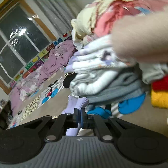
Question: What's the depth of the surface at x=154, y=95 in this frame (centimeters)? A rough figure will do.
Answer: Approx. 17cm

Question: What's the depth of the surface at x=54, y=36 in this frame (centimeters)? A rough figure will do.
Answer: Approx. 152cm

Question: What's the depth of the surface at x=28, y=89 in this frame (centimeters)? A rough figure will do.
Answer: Approx. 131cm

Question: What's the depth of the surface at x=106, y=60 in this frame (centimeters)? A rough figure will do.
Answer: Approx. 23cm

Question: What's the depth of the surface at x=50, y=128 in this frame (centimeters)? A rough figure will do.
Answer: Approx. 6cm

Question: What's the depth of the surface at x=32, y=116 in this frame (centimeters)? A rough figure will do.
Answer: Approx. 62cm

